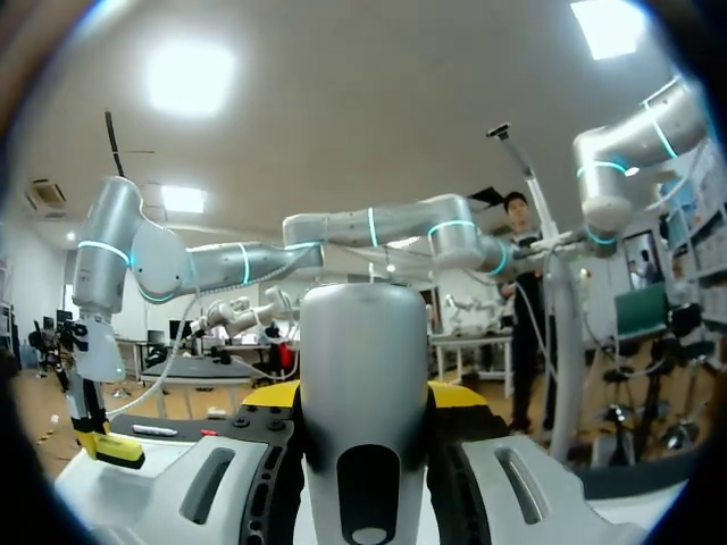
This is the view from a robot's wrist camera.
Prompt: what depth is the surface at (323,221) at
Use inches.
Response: The estimated depth of the surface at (323,221) from the camera is 23.1 inches.

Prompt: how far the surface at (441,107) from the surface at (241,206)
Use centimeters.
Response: Going straight from the surface at (441,107) to the surface at (241,206) covers 268.7 centimeters.

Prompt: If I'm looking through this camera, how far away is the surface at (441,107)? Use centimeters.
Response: In this image, the depth of the surface at (441,107) is roughly 155.3 centimeters.

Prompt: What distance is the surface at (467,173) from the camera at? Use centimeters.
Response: The surface at (467,173) has a depth from the camera of 246.8 centimeters.

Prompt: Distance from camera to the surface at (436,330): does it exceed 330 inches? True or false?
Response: false

